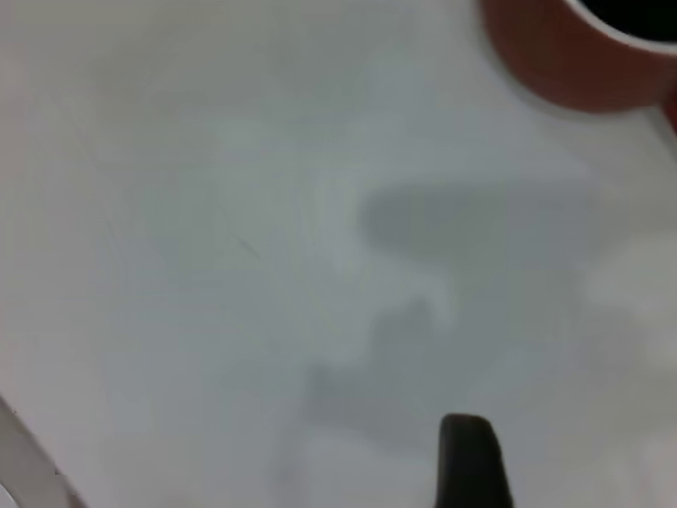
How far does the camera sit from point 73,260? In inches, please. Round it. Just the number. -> 13
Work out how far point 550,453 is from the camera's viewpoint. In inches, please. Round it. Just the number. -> 13
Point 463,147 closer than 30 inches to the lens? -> Yes
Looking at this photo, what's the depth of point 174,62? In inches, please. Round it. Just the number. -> 13
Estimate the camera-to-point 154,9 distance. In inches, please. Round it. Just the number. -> 13
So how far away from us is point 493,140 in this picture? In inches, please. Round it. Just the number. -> 13
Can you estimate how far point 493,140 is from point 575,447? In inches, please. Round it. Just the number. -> 5
